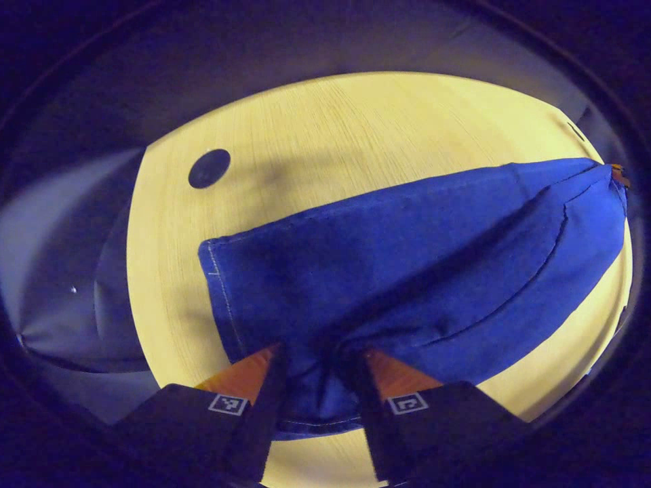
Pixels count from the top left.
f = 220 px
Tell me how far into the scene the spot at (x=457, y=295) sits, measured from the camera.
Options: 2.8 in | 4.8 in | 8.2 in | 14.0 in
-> 4.8 in
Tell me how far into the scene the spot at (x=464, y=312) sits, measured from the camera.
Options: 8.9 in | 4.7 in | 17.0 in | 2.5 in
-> 4.7 in
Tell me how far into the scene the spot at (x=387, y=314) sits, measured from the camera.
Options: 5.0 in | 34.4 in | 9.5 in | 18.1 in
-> 5.0 in
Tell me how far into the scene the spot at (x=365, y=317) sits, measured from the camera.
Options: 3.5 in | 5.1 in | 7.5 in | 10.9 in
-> 5.1 in
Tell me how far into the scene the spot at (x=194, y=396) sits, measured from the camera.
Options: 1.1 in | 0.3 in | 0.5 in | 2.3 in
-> 2.3 in
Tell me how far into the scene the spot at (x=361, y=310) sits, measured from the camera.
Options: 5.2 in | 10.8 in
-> 5.2 in
